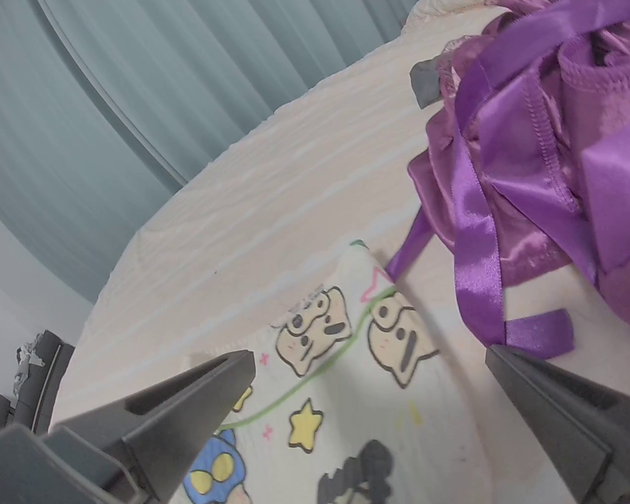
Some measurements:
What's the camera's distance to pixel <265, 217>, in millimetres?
Around 283 millimetres.
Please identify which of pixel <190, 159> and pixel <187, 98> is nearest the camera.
Pixel <187, 98>.
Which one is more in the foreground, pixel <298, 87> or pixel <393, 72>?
Pixel <393, 72>.
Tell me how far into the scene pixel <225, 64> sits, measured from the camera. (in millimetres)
Around 952 millimetres.
